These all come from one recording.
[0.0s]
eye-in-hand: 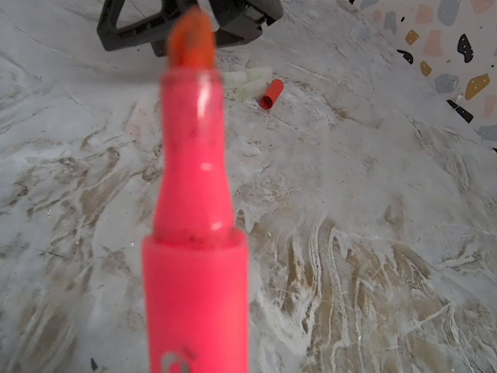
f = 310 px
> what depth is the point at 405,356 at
It's roughly 10.1 inches from the lens.
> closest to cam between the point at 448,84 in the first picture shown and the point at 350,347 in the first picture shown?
The point at 350,347 in the first picture shown is closest.
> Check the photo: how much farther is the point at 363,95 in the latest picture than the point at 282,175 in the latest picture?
I'd say 6.7 inches.
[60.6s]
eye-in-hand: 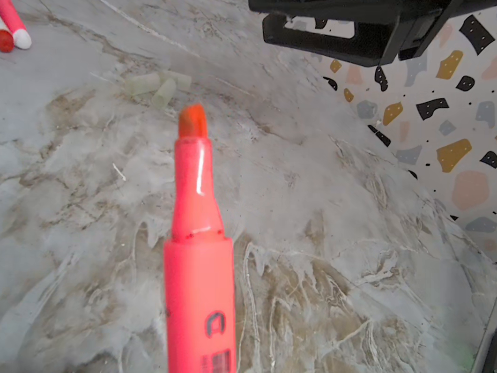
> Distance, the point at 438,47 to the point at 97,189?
About 23.6 inches, straight-line.
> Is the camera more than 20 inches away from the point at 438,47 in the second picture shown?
yes
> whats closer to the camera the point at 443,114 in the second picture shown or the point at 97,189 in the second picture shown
The point at 97,189 in the second picture shown is nearer.
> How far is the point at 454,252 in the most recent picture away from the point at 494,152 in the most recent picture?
Best guess: 7.6 inches.
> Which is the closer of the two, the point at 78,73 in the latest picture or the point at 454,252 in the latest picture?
The point at 78,73 in the latest picture, it seems.
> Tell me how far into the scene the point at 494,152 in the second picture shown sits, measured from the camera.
Somewhere near 22.7 inches.
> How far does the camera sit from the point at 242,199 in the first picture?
The point at 242,199 in the first picture sits about 11.1 inches away.
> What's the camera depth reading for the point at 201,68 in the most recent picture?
The camera is 16.8 inches from the point at 201,68 in the most recent picture.
